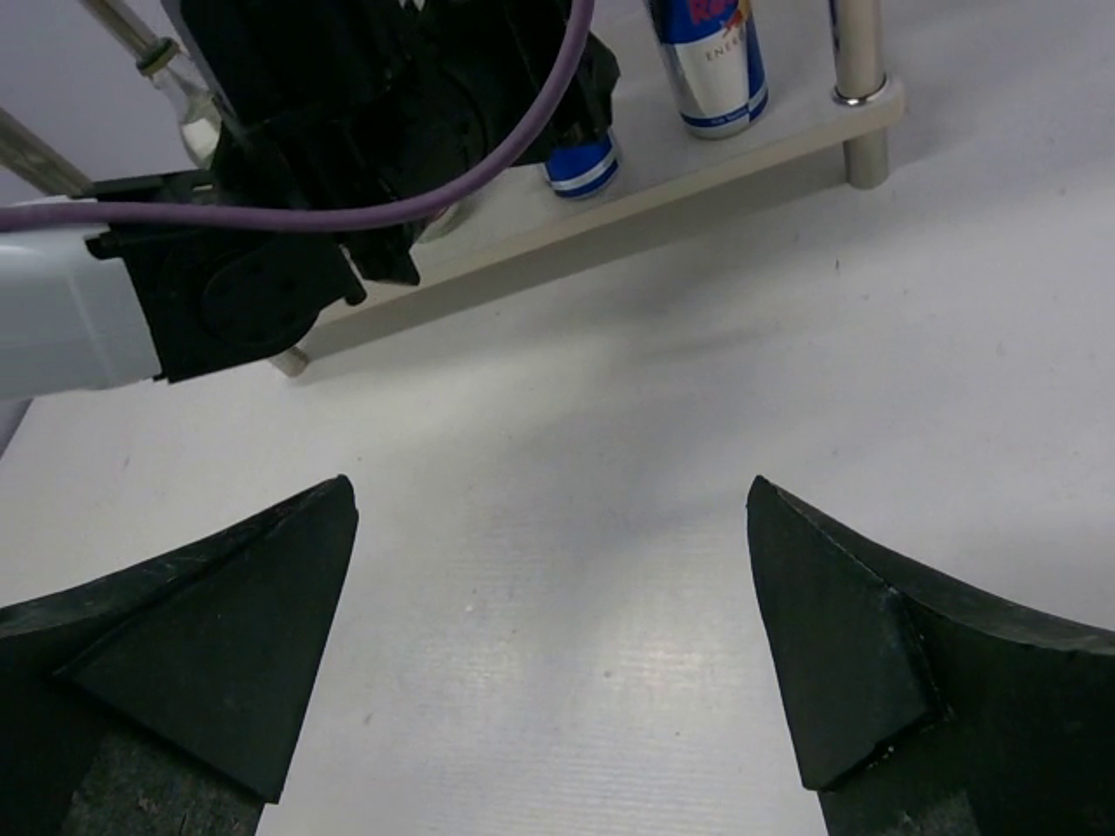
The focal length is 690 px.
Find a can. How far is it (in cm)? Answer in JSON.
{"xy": [706, 35], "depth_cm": 35.3}
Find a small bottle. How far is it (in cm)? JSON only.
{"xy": [164, 65], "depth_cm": 38.9}
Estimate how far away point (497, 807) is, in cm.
33.4
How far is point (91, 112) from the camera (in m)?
0.760
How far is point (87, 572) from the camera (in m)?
0.558
